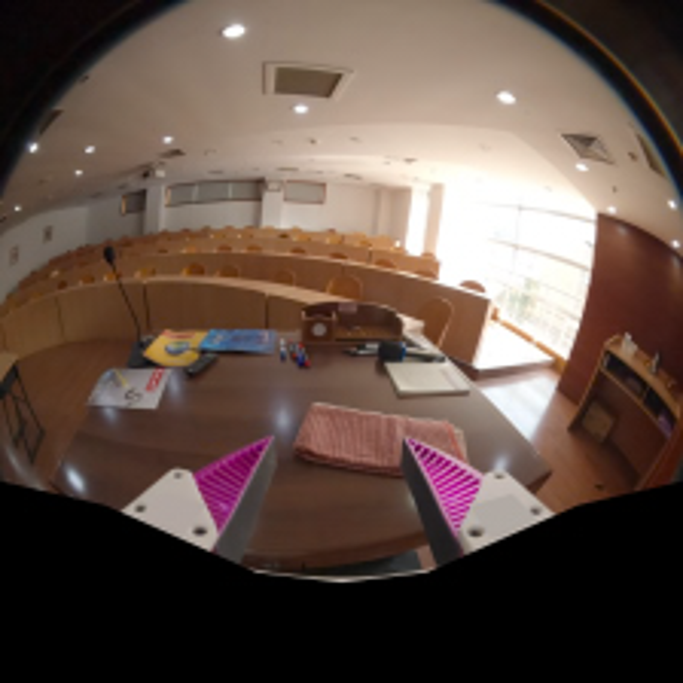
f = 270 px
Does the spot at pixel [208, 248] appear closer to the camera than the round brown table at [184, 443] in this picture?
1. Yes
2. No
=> 2
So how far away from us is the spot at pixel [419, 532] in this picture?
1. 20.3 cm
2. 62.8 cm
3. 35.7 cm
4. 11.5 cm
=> 3
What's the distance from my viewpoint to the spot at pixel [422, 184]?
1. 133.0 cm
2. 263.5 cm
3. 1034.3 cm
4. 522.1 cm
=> 4
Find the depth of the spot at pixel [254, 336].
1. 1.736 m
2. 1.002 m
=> 2
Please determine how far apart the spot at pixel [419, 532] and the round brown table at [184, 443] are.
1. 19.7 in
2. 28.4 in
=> 1
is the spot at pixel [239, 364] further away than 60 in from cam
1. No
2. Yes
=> 1
